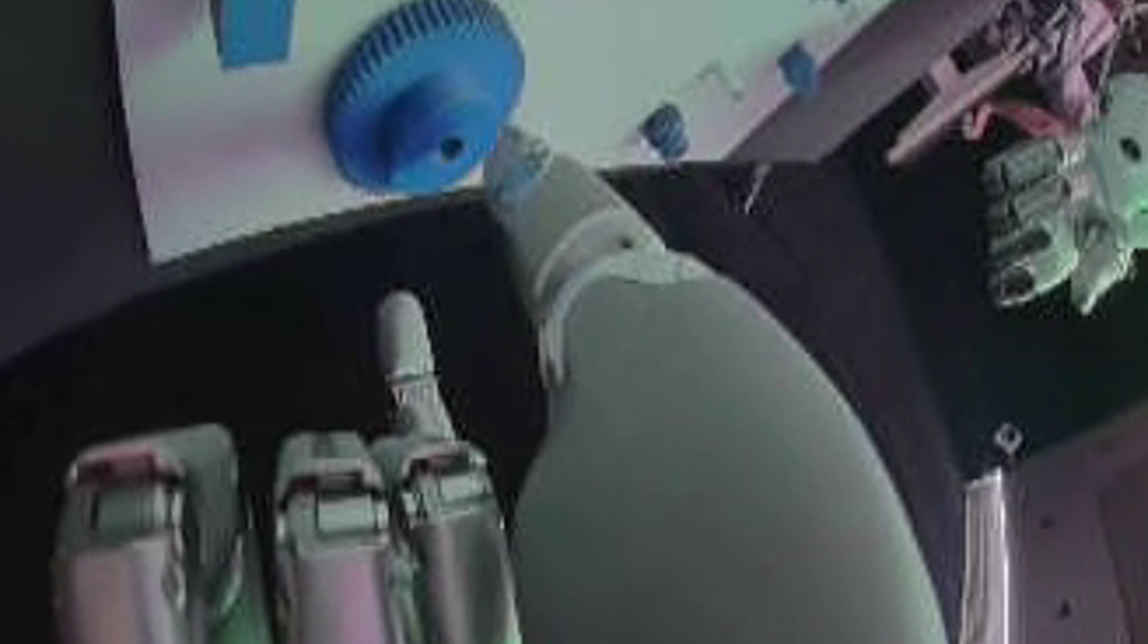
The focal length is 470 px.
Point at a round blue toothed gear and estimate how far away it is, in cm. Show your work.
Pixel: (432, 82)
Edges: (345, 174), (501, 18)
Span in pixels = √((501 - 345)² + (174 - 18)²) = 221 px
Physical span ≈ 5.5 cm
Depth = focal length · physical span / span in pixels = 470 · 5.5 / 221 = 11.7 cm
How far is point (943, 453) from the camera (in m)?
2.186
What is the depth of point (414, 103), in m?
0.112
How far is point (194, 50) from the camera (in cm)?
7.4
